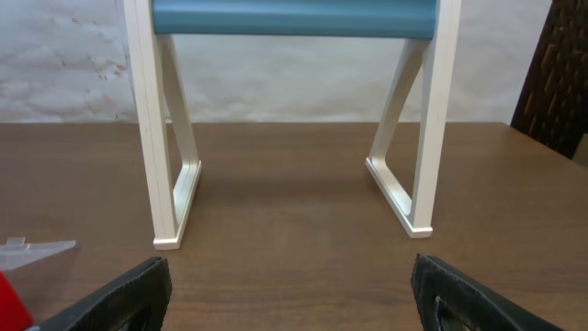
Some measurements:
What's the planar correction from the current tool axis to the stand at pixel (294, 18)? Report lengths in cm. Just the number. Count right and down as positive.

(-0.3, -6.4)

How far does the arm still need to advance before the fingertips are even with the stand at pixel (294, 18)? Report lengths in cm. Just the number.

23.2

